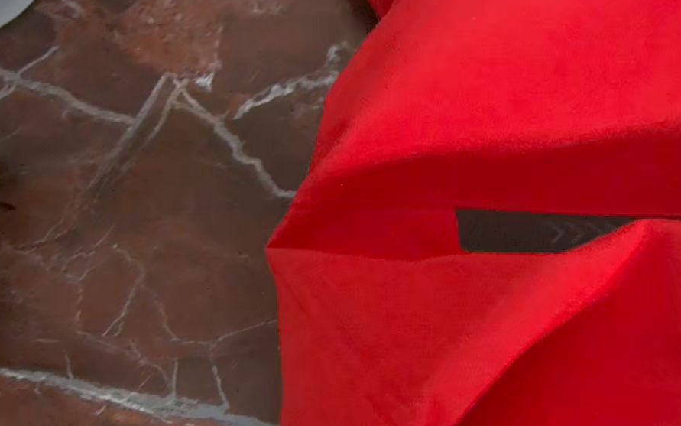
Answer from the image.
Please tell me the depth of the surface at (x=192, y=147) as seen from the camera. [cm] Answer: Depth: 22.5 centimeters.
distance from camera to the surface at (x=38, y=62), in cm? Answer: The camera is 23.1 centimeters from the surface at (x=38, y=62).
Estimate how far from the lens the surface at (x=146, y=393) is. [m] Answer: It's about 0.202 meters away.
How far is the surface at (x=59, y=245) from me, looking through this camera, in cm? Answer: The depth is 21.4 centimeters.
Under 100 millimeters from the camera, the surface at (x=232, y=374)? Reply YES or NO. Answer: NO
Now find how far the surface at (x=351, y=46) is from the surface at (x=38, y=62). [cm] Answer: Just about 13.3 centimeters.
